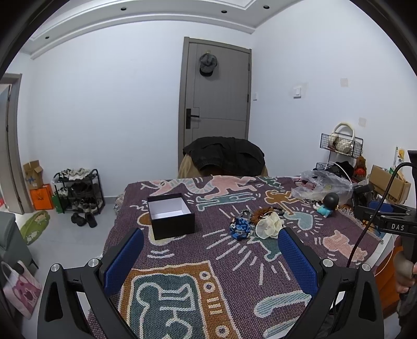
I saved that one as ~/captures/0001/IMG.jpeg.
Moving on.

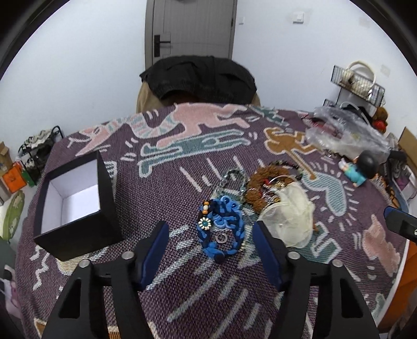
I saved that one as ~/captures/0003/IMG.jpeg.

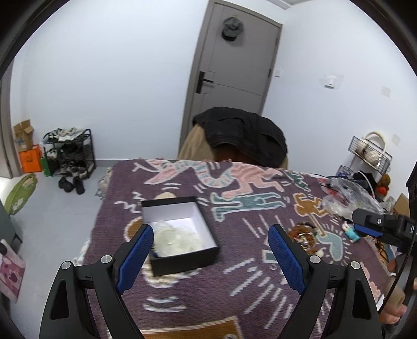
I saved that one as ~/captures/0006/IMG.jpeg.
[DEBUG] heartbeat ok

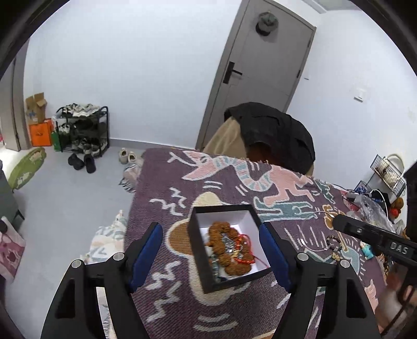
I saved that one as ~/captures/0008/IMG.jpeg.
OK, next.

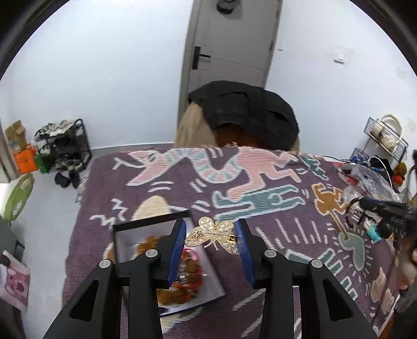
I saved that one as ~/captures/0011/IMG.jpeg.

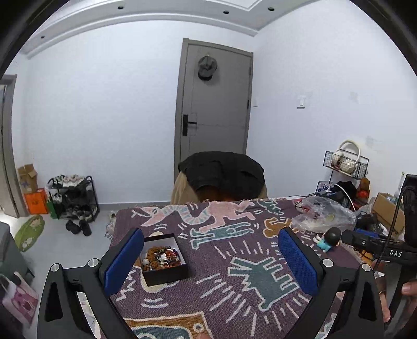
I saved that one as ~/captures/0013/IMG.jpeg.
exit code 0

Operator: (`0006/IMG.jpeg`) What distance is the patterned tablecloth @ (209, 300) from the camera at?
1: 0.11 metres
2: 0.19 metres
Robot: 2
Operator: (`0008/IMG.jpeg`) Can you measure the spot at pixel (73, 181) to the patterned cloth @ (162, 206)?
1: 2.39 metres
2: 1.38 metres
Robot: 2
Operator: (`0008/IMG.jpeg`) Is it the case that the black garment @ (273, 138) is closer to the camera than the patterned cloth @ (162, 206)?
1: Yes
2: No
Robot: 2
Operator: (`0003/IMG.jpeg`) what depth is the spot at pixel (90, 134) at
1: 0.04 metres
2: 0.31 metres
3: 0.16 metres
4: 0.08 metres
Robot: 2
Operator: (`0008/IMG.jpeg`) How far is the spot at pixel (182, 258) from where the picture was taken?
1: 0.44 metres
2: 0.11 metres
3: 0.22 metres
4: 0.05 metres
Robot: 3
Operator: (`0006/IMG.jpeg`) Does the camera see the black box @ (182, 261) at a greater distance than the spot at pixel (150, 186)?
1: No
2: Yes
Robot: 1
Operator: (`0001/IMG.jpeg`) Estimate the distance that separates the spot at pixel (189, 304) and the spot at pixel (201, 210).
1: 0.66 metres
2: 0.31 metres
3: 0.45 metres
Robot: 2
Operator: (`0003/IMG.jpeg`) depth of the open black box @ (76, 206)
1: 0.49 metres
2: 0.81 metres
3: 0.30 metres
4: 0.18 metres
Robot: 4
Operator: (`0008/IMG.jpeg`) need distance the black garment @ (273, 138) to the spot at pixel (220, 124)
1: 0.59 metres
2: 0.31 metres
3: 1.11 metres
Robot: 3
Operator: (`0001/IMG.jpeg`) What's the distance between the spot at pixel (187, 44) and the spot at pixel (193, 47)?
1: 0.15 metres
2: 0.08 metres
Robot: 2
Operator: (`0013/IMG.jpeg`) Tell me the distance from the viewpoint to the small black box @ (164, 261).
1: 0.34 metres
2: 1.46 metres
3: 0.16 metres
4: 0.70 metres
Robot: 1
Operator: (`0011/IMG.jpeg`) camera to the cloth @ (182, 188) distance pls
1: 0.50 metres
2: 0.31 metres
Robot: 2
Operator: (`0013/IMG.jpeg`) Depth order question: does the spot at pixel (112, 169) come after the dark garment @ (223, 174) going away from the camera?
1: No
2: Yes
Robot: 2
